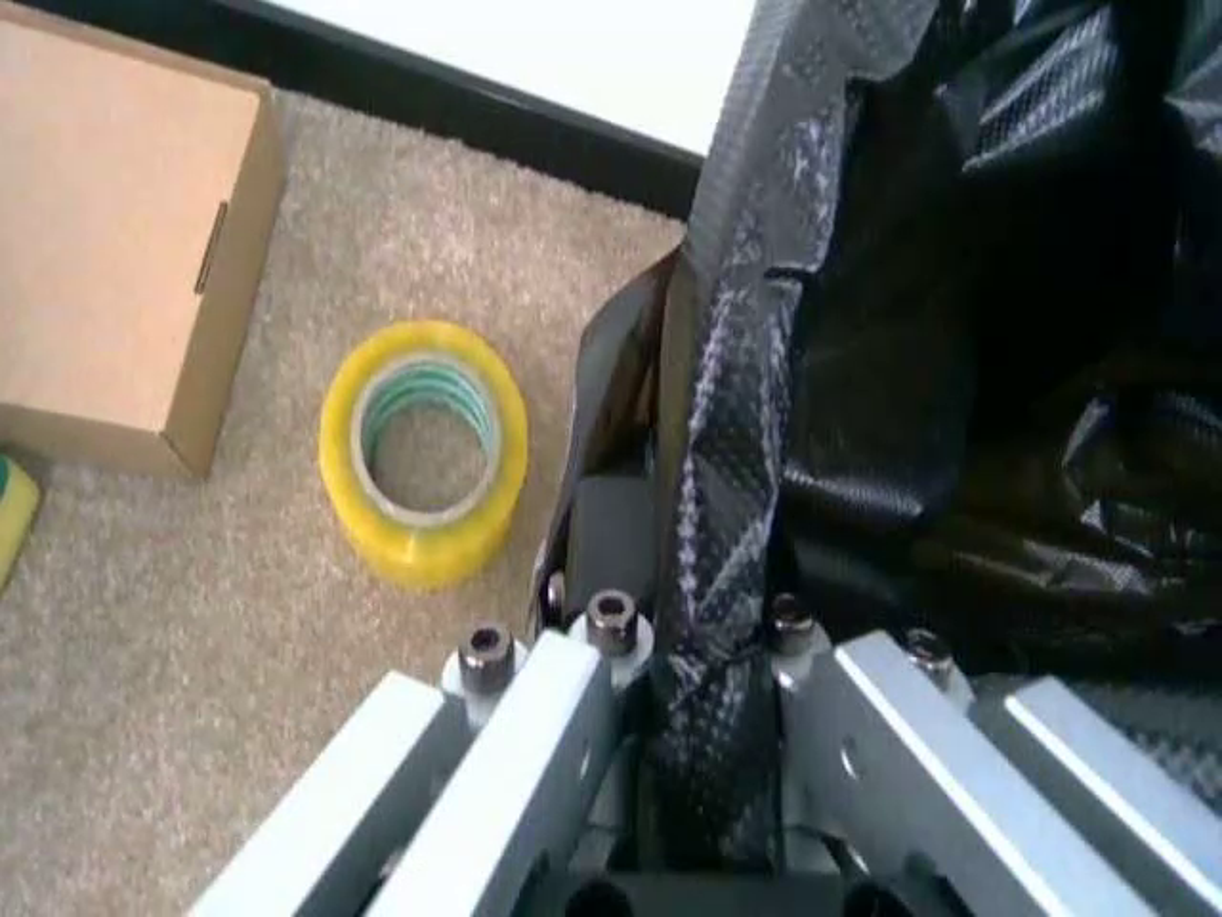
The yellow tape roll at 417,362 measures 0.120 m across.
